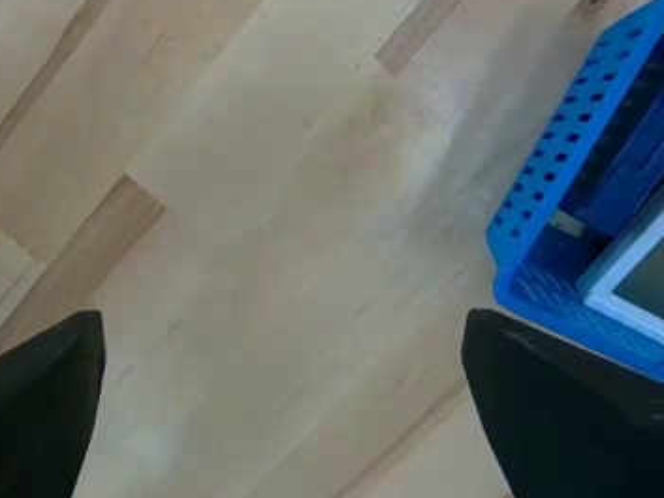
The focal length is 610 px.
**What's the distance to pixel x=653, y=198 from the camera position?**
Around 224 mm.

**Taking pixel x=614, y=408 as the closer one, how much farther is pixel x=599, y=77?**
About 134 mm further away.

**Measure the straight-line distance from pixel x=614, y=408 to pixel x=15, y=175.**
The distance is about 225 mm.

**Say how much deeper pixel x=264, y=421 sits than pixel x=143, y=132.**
Pixel x=264, y=421 sits 40 mm further back.

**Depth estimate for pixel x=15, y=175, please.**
Maybe 228 mm.

